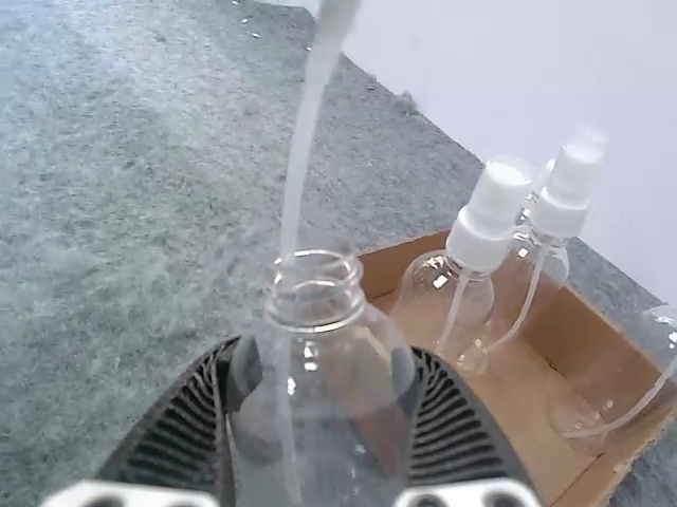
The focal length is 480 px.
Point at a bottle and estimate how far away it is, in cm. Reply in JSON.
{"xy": [321, 391], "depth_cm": 10.5}
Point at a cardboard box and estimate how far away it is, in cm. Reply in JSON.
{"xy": [542, 375], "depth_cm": 35.3}
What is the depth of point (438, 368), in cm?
10.7
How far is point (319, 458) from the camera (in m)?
0.106
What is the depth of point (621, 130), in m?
0.483
